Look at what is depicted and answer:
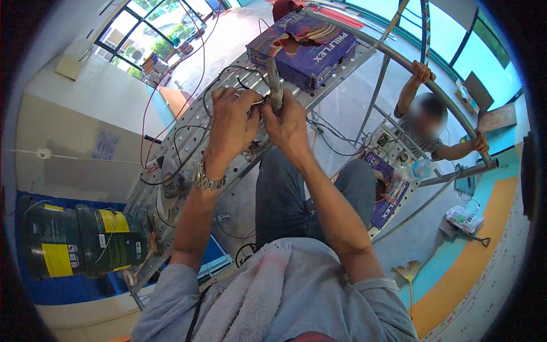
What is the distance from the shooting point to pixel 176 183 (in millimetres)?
518

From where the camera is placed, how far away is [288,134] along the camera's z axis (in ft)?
0.96

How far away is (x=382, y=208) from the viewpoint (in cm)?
63.5

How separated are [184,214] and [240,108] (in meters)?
0.23

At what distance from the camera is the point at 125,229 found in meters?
0.51

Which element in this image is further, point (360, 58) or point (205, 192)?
point (360, 58)

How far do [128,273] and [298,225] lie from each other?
37.84 inches

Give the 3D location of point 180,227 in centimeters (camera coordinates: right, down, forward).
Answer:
(-18.5, 11.4, 32.6)

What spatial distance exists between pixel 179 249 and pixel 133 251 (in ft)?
1.42

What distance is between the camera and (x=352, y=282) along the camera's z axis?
0.842 ft

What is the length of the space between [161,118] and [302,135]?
229.3 cm

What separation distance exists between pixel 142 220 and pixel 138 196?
0.385 ft

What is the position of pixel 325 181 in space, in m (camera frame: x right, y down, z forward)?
(0.107, 0.015, 0.311)

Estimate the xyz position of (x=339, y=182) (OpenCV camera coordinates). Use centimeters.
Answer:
(26.1, 3.1, 59.7)

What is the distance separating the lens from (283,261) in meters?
0.32

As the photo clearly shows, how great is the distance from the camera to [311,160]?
12.00 inches

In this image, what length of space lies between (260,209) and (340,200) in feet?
1.08

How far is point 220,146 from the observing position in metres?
0.28

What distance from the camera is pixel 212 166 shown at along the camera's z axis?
0.956 ft
